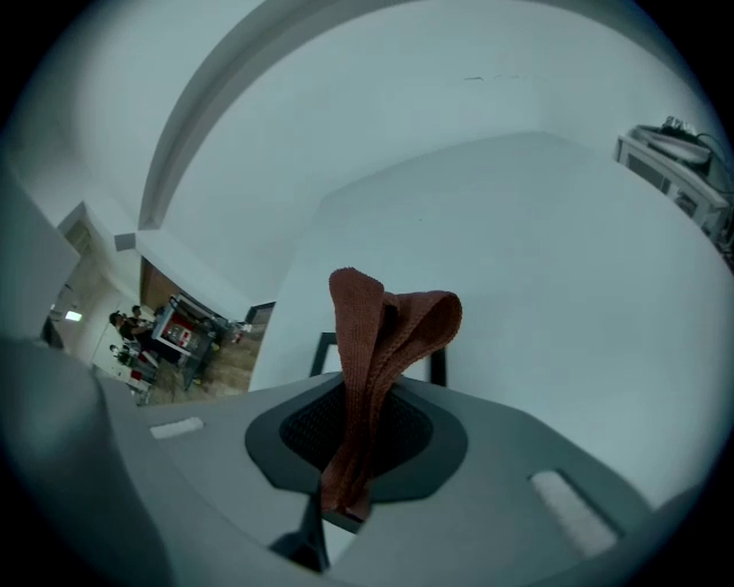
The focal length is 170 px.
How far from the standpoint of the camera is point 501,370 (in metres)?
0.116

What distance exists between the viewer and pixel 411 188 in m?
0.372

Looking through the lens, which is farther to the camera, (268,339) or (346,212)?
(346,212)

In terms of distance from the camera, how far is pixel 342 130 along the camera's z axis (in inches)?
19.26

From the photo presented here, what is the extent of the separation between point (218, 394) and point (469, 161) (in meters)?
2.451

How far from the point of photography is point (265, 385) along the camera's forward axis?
0.216 metres

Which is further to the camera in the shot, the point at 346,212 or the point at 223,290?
the point at 223,290

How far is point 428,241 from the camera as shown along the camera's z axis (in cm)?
24.3

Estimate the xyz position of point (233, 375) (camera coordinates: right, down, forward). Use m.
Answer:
(-1.297, 0.839, 1.335)

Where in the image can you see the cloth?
(384, 334)

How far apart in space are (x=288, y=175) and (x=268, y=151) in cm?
13.4

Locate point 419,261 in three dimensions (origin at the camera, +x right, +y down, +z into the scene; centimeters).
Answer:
(7.1, -3.7, 22.7)

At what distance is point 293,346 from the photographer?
0.236 metres

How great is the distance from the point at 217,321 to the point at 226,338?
0.241 meters

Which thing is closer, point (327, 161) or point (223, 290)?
point (327, 161)

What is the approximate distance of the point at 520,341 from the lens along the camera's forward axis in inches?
4.77

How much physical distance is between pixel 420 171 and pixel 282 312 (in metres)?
0.499

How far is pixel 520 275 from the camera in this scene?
153mm
